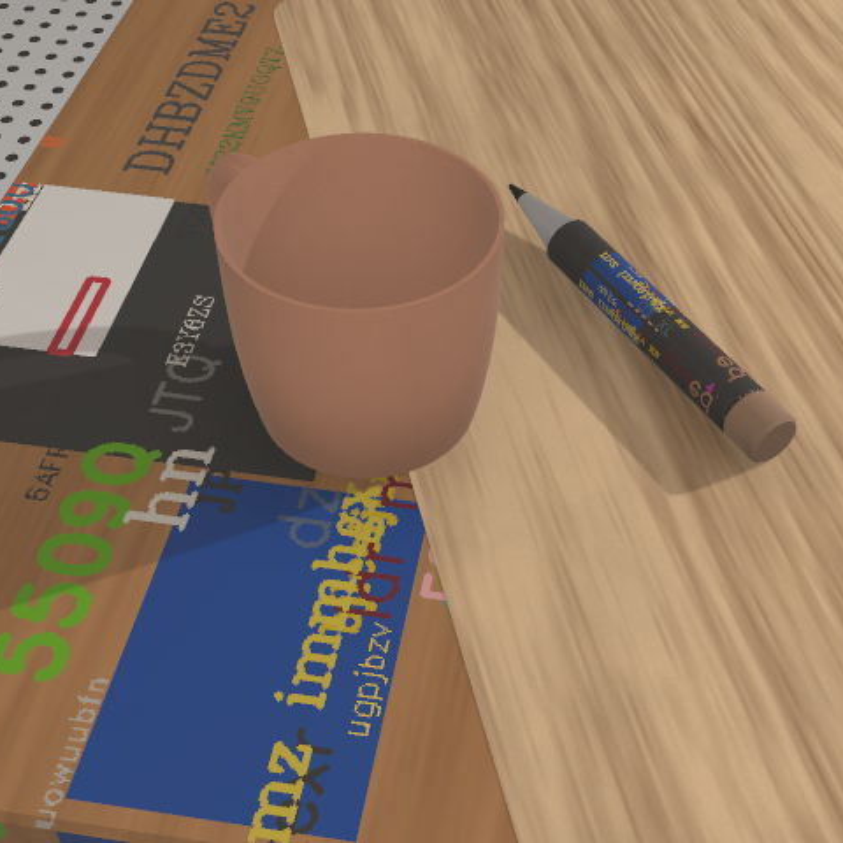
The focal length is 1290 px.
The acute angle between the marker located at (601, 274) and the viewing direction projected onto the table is 30°.
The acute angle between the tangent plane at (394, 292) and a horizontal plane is 81°.
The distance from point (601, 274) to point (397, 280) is 2.6 inches.
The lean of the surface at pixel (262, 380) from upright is 5°.
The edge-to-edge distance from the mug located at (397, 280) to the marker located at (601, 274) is 1.8 inches.
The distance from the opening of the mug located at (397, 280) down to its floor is 2.5 inches.
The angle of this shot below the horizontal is 47°.
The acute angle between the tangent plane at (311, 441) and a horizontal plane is 81°.
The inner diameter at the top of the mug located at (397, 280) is 2.9 inches.
